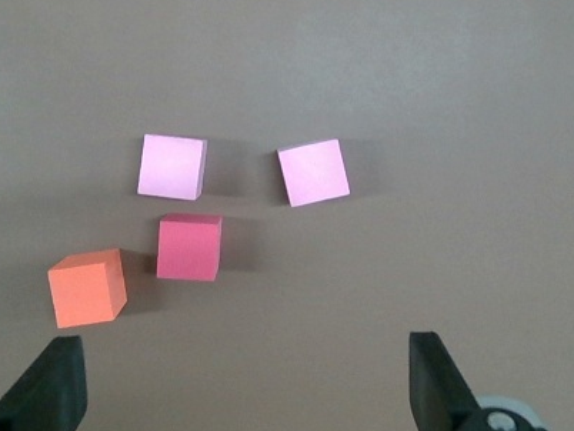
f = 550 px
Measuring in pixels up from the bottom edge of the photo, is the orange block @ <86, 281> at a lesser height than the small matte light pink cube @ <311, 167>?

yes

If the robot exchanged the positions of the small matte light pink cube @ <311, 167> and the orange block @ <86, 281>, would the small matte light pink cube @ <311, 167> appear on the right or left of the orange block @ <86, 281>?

left

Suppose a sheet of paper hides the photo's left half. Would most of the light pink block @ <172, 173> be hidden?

yes

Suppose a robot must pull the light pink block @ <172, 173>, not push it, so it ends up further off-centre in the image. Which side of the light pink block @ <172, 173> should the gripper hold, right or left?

left

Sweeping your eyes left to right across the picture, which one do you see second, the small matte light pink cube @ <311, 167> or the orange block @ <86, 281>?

the small matte light pink cube

